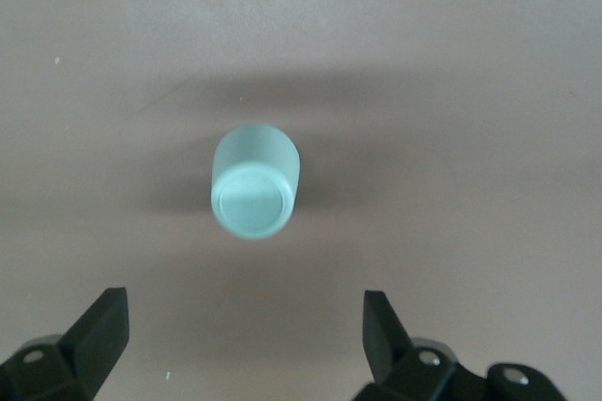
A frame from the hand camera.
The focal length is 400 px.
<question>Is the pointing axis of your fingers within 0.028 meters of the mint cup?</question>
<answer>No.</answer>
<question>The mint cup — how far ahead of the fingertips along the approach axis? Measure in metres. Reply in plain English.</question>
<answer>0.116 meters in the pointing direction.</answer>
